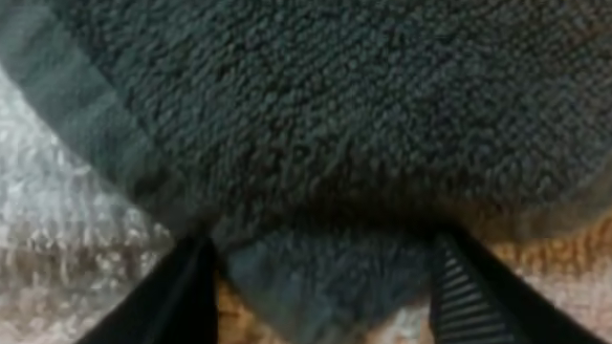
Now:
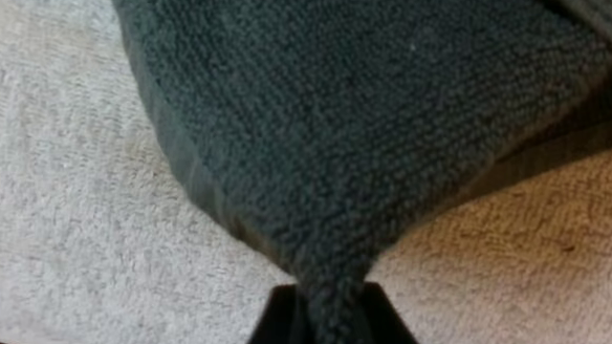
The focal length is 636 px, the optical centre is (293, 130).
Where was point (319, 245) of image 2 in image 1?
moved
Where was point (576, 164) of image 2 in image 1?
out of view
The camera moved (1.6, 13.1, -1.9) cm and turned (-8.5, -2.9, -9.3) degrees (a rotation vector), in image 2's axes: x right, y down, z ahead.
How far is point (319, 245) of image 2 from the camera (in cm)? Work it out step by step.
In image 1: it moved, so can't triangulate
Estimated depth ≈ 10.7 cm
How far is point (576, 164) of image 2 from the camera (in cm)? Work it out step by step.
In image 1: out of view, so can't triangulate
Estimated depth ≈ 14.3 cm
